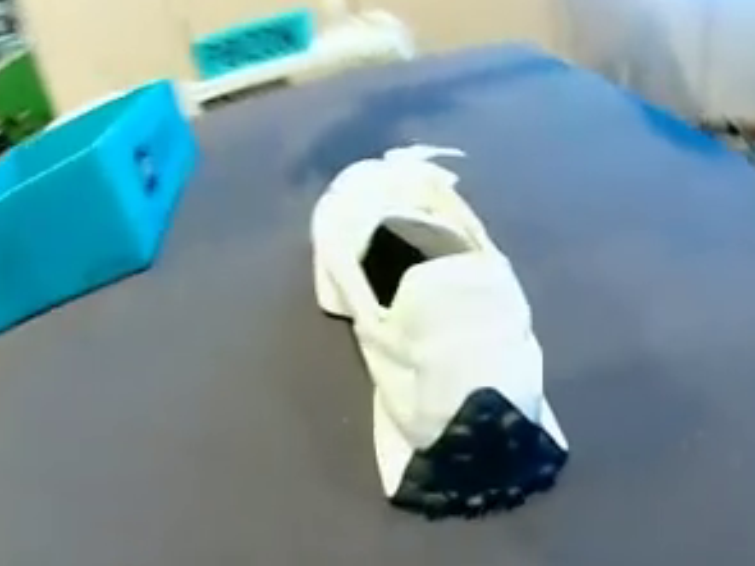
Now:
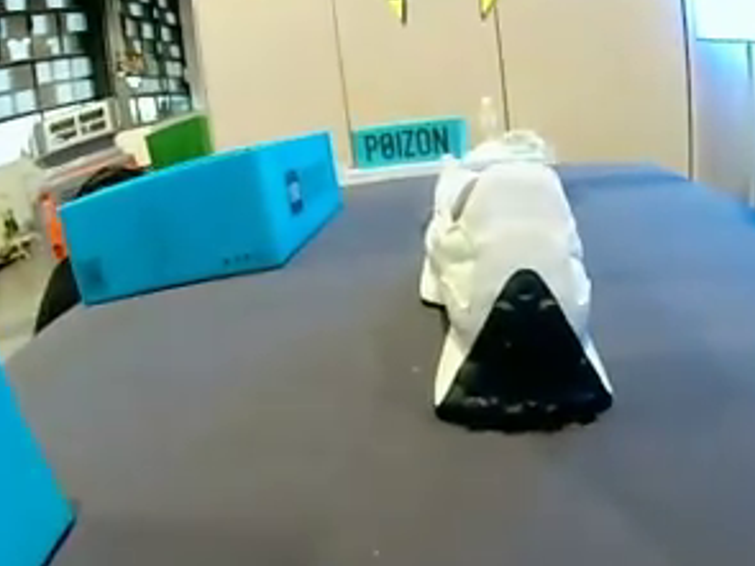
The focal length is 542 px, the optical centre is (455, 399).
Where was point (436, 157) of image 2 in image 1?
[282, 54]
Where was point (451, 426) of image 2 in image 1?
[408, 514]
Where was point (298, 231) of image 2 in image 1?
[157, 212]
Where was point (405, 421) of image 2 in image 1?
[355, 507]
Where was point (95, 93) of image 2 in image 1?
out of view
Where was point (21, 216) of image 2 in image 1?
out of view
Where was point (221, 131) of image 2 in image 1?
[52, 66]
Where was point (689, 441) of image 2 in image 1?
[650, 495]
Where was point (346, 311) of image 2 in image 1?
[241, 334]
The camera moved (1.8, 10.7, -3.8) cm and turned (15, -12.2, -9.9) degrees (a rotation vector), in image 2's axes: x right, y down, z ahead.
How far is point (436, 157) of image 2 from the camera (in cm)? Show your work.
In image 1: (282, 54)
Lens distortion: too large to triangulate
Depth ~ 186.2 cm
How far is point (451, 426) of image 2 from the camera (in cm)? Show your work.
In image 1: (408, 514)
Lens distortion: small
Corrected for the turn = (408, 514) rotated by (-15, 12.2, 9.9) degrees = (491, 674)
Shift in y = 674 - 426 = 248 px
Pixels from centre = 674 - 399 = 275 px
Depth = (focal length * move down - pixels from centre * move ahead) / shift = (542 * 10.7 - 275 * (-3.8)) / 248 = (5799.4 - (-1045)) / 248 = 6844.4 / 248 = 27.6 cm
